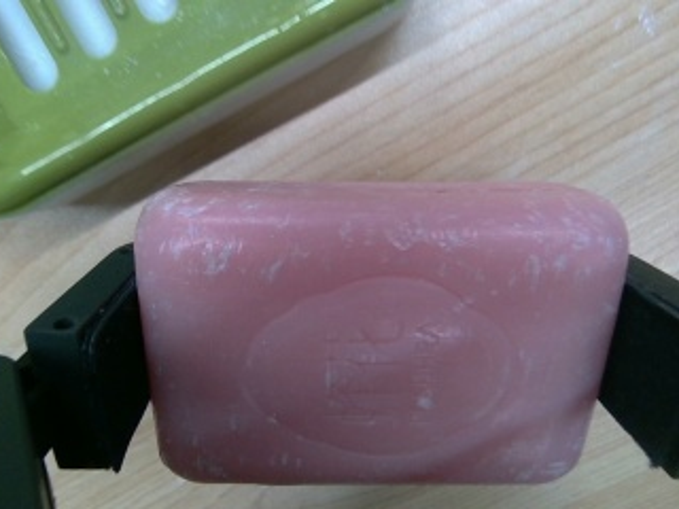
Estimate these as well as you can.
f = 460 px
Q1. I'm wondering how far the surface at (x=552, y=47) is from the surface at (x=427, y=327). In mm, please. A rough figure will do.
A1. From the surface at (x=427, y=327) to the surface at (x=552, y=47) it is 100 millimeters.

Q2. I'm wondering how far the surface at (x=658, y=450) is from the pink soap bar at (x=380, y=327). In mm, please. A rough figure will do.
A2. From the pink soap bar at (x=380, y=327) to the surface at (x=658, y=450) it is 41 millimeters.

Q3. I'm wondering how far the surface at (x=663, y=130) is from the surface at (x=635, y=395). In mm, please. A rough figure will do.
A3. From the surface at (x=635, y=395) to the surface at (x=663, y=130) it is 94 millimeters.

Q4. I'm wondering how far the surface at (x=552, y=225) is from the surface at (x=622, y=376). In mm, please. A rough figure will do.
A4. From the surface at (x=622, y=376) to the surface at (x=552, y=225) it is 27 millimeters.

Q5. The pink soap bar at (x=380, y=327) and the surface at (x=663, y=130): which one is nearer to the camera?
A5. Of the pink soap bar at (x=380, y=327) and the surface at (x=663, y=130), the lower depth value goes to the pink soap bar at (x=380, y=327).

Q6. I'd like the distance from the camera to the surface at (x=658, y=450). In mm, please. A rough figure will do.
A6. From the lens, the surface at (x=658, y=450) is about 64 millimeters away.

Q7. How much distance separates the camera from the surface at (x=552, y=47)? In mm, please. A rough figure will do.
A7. Looking through the camera, the surface at (x=552, y=47) is about 124 millimeters away.

